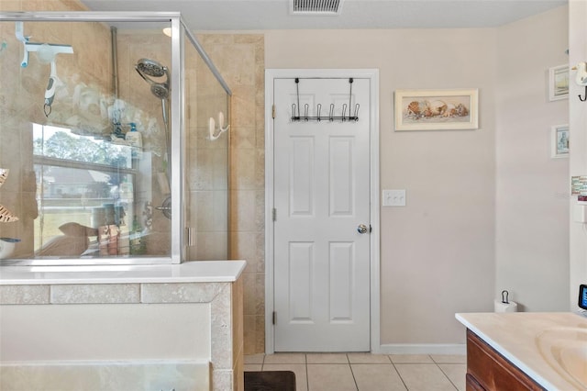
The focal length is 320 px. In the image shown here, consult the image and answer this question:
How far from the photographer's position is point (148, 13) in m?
1.28

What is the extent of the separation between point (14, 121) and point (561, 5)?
10.7 ft

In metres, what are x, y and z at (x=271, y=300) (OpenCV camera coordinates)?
(-0.16, 0.80, 2.48)

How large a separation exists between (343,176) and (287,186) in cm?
44

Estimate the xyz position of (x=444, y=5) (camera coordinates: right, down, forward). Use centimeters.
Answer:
(103, -129, 221)

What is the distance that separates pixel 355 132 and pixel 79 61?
177 centimetres

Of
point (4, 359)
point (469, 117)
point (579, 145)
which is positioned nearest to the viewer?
point (4, 359)

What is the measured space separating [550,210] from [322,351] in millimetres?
1911

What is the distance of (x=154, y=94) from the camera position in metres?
1.41

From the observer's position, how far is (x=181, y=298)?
1036 millimetres

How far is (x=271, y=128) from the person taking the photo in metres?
2.47

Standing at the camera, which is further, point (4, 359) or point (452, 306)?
point (452, 306)

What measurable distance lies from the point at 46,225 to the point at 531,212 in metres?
2.89

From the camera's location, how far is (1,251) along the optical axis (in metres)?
1.22

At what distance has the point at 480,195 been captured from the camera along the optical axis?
249cm

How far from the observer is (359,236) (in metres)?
2.50

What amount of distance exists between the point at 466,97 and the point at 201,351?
2.48 m

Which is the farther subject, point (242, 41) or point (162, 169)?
point (242, 41)

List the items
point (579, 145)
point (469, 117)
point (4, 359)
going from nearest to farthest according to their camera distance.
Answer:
point (4, 359)
point (579, 145)
point (469, 117)

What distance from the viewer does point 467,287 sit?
2498mm

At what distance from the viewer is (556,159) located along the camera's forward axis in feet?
7.24

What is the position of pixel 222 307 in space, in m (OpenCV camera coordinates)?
(-0.23, 0.36, 1.04)

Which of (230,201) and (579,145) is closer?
(579,145)
